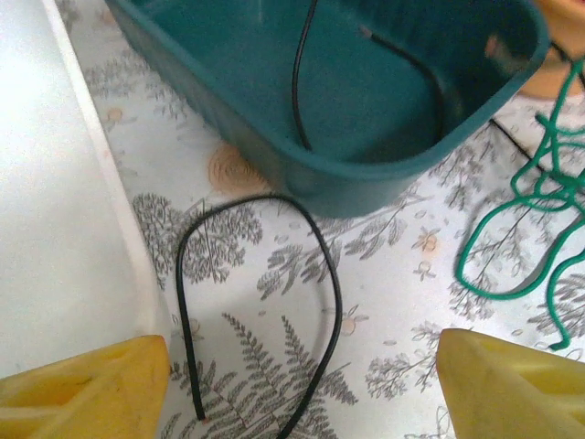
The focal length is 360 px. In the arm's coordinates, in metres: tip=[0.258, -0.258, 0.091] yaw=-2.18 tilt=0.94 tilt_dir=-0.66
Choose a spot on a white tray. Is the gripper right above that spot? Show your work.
White tray: pixel (79, 292)
Going straight down, the gripper lands at: (291, 374)
Offset right in the image ≈ -0.101 m
Offset up in the image ≈ 0.036 m
Image right, in the arm's axes = (cos(yaw), sin(yaw)) = (cos(-2.18), sin(-2.18)) = (-0.572, -0.820)
Image up, in the arm's axes = (-sin(yaw), cos(yaw)) = (0.820, -0.572)
Move = offset right · image right + offset up · image up = -0.101 · (-0.572, -0.820) + 0.036 · (0.820, -0.572) = (0.087, 0.062) m
Goal = tip + move = (0.258, -0.258) + (0.087, 0.062) = (0.345, -0.196) m
Length of the move = √(0.087² + 0.062²) = 0.107 m
Lined up (within 0.02 m)? 0.107 ≥ 0.02, so no
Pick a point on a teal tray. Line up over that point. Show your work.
Teal tray: pixel (224, 52)
Going straight down, the gripper lands at: (291, 374)
Offset right in the image ≈ -0.046 m
Offset up in the image ≈ 0.200 m
Image right, in the arm's axes = (cos(yaw), sin(yaw)) = (cos(-2.18), sin(-2.18)) = (-0.572, -0.820)
Image up, in the arm's axes = (-sin(yaw), cos(yaw)) = (0.820, -0.572)
Move = offset right · image right + offset up · image up = -0.046 · (-0.572, -0.820) + 0.200 · (0.820, -0.572) = (0.190, -0.077) m
Goal = tip + move = (0.258, -0.258) + (0.190, -0.077) = (0.448, -0.335) m
Length of the move = √(0.190² + (-0.077)²) = 0.205 m
Lined up to begin with (within 0.02 m)? 0.205 ≥ 0.02, so no
